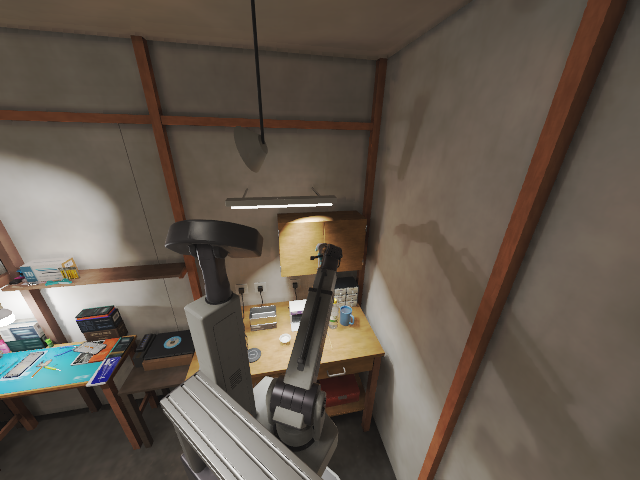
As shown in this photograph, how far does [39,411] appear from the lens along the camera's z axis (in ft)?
5.696

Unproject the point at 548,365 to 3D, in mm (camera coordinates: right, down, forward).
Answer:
(572, 314, 582)

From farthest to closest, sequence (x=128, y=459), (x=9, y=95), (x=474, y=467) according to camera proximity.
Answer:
(x=128, y=459) > (x=9, y=95) > (x=474, y=467)

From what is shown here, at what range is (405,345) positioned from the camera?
4.103 ft

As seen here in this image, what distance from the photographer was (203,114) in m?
1.220

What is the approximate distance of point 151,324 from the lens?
1.638 meters

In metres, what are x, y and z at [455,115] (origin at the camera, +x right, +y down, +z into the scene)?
(0.479, -0.440, 0.821)

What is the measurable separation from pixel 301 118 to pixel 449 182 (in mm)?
880

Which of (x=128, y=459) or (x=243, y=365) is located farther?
(x=128, y=459)

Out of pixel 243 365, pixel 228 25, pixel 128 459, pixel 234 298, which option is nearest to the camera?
pixel 234 298

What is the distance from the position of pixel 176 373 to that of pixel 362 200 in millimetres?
1639

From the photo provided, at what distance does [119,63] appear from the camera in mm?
1080

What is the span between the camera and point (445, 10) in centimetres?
78.4

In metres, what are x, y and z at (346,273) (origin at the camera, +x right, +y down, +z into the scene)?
(0.205, 0.259, 1.796)

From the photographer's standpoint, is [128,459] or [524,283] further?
[128,459]

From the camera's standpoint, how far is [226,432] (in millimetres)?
526

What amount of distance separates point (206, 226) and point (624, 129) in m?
0.841

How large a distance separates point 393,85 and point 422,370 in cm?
143.5

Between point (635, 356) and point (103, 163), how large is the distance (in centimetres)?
199.5

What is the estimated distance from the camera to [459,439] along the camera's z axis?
900 mm

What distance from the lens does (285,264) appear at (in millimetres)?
1440

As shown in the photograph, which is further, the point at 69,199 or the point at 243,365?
the point at 69,199

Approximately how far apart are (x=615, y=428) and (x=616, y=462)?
70 millimetres
